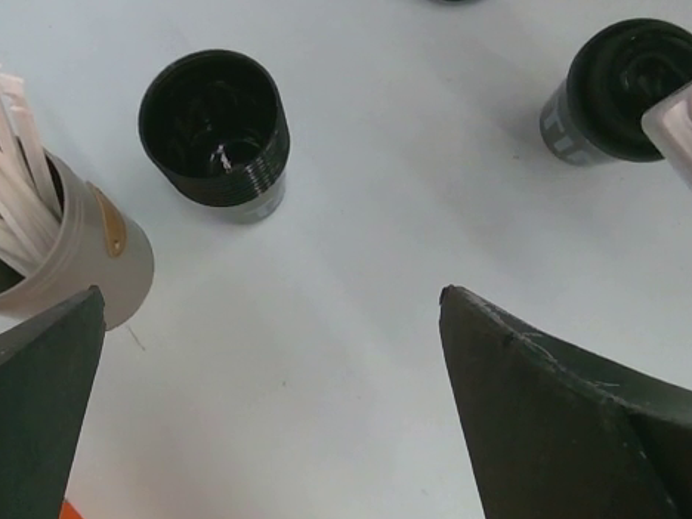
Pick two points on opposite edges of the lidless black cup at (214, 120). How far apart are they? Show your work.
Actual span ≈ 10.0 cm
Edges: (214, 51), (214, 207)
Span in the image = 207 − 51 = 156 px
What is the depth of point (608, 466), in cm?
7.4
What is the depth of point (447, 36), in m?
0.502
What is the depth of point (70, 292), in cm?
36.4
